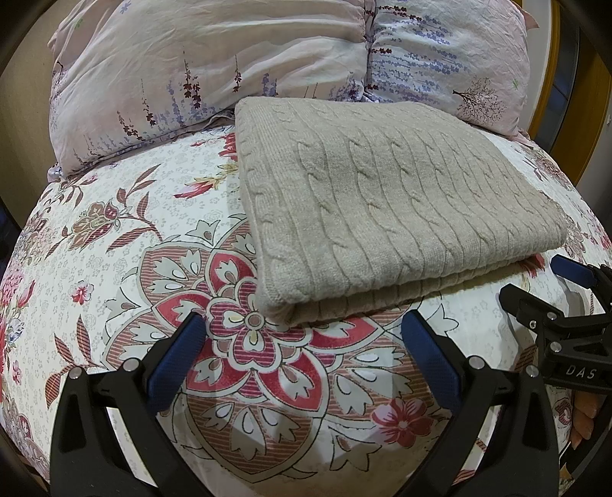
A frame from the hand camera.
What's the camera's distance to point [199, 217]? ~16.0 cm.
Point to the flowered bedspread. [126, 268]
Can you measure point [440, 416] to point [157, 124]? ~38.1 cm.
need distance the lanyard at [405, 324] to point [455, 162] Not in this picture.
